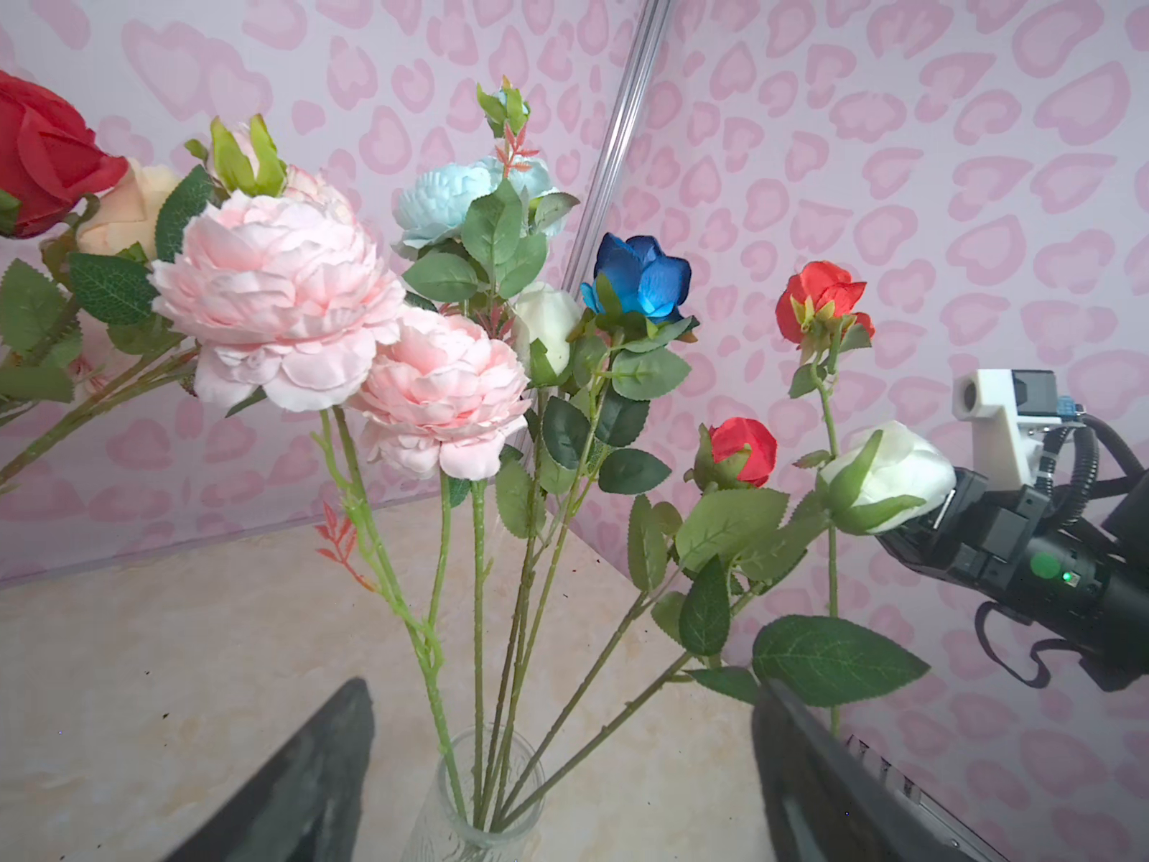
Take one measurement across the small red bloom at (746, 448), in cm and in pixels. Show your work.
Actual size ≈ 4.9 cm
Edge pixels: (717, 427), (773, 468)
Apparent size = √((773 - 717)² + (468 - 427)²) = 69 px
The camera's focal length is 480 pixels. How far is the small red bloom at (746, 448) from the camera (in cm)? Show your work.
Distance from the camera = focal length × actual size / apparent size = 480 × 4.9 / 69 = 34.1 cm
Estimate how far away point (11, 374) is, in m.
0.19
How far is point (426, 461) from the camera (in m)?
0.20
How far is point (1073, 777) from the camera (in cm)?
56.6
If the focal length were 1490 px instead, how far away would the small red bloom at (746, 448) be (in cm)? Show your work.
Distance from the camera = focal length × actual size / apparent size = 1490 × 4.9 / 69 = 105.8 cm
